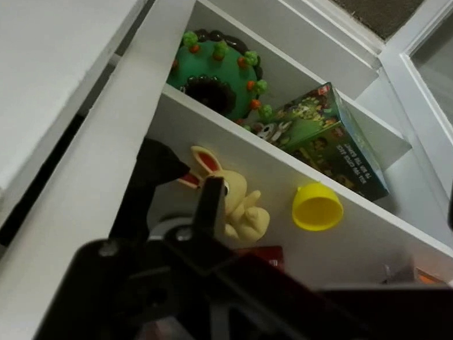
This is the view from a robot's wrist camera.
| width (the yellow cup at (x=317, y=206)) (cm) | 6 |
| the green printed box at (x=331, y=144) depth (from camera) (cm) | 68 |
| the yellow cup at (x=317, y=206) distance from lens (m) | 0.50 |
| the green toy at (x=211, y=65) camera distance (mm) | 672 |
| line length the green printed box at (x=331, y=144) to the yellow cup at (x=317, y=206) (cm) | 20 |
